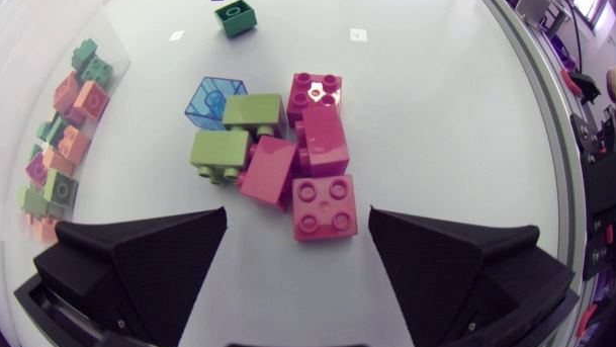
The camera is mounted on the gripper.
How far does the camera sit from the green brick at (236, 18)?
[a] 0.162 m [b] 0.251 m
a
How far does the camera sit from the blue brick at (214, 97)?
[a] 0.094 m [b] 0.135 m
b
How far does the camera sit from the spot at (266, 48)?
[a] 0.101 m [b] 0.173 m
b
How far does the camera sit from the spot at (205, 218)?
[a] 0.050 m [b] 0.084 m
b
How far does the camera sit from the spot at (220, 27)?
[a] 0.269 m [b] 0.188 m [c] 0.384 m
b
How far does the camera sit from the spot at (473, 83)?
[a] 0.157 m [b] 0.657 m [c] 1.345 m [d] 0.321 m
a
